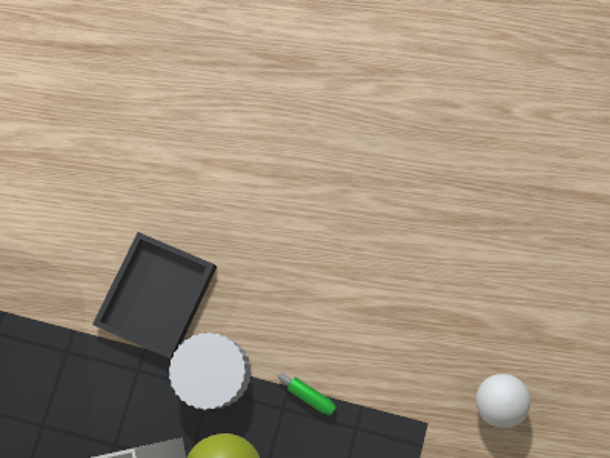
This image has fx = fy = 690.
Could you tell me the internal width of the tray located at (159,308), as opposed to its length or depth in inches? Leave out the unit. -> 2.3
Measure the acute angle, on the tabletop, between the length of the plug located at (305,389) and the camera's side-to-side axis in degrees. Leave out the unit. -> 34
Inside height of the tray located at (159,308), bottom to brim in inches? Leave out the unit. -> 0.3
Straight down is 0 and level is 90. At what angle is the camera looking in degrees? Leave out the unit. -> 14
